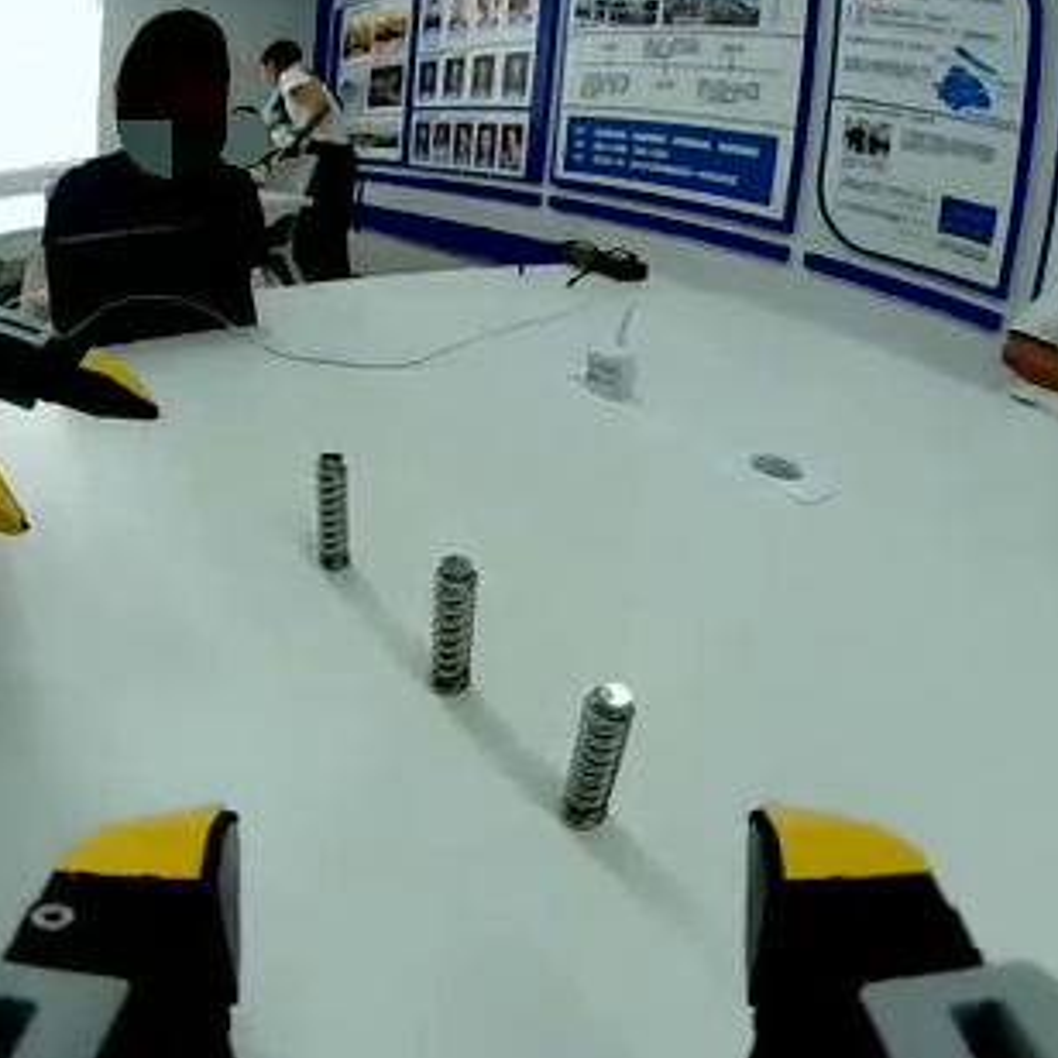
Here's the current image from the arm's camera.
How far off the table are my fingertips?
0.089 metres
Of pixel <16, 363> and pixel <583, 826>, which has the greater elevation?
pixel <16, 363>
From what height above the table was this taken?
0.200 metres
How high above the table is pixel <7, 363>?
0.111 metres
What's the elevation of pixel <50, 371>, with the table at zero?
0.106 metres
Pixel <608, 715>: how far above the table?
0.054 metres
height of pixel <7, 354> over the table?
0.115 metres
